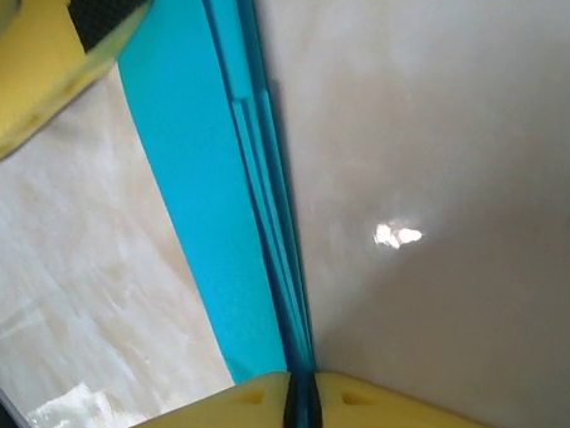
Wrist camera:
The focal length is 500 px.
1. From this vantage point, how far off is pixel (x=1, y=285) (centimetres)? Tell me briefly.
23.3 centimetres or so.
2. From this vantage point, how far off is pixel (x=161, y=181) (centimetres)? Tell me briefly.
10.8 centimetres or so.
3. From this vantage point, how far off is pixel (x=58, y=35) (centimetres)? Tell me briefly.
8.5 centimetres or so.
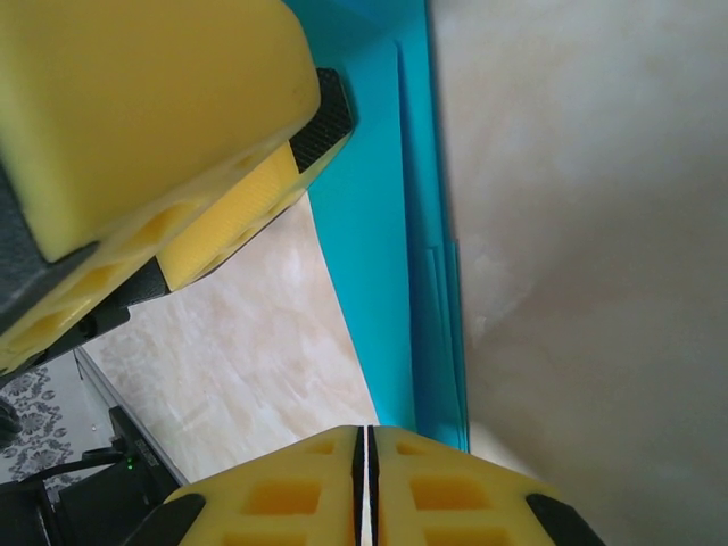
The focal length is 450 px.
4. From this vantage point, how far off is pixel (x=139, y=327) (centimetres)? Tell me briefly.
30.0 centimetres or so.
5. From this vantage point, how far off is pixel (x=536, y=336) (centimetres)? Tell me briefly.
8.2 centimetres or so.
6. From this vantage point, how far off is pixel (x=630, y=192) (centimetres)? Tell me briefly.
6.4 centimetres or so.
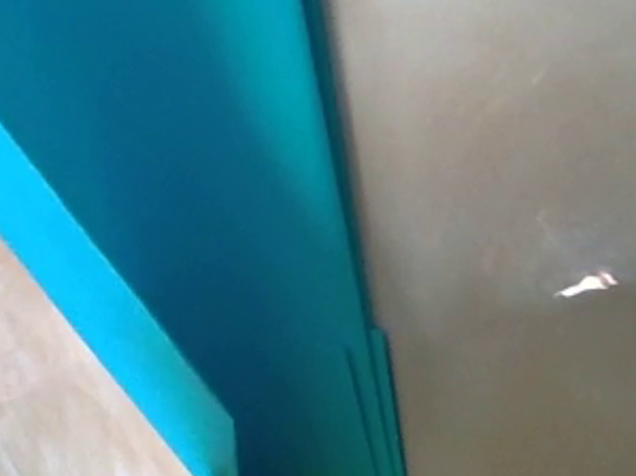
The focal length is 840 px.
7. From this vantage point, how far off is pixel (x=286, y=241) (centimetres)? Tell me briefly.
7.5 centimetres or so.
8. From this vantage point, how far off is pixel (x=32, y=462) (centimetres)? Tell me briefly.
16.8 centimetres or so.
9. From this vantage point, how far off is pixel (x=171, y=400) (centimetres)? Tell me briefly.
9.3 centimetres or so.
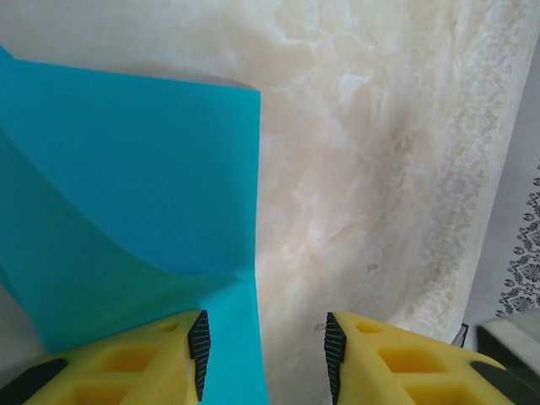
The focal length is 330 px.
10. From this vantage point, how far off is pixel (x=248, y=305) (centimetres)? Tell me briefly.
10.9 centimetres or so.
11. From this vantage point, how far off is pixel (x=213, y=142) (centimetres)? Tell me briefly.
8.3 centimetres or so.
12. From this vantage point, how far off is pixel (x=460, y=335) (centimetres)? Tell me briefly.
59.2 centimetres or so.
